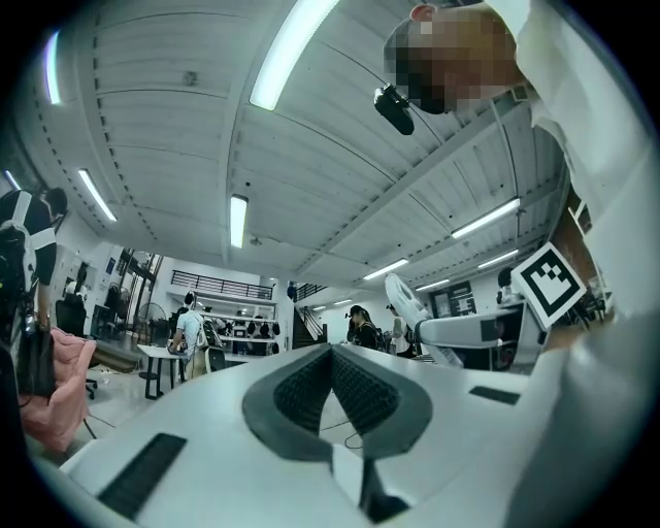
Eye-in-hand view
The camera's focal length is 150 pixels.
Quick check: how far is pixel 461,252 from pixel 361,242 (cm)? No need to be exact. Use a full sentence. A straight line from pixel 461,252 to pixel 361,242 would be 292 cm long.
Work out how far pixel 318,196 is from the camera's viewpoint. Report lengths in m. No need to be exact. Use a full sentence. The distance between the lens and pixel 318,196 is 2.07 m.
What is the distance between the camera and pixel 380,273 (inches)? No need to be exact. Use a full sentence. Pixel 380,273 sits 137 in from the camera.
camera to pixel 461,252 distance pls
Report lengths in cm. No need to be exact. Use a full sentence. The z-distance from the camera to pixel 461,252 is 346 cm.
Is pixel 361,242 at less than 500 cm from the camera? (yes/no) yes
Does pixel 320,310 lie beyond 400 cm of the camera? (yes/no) yes
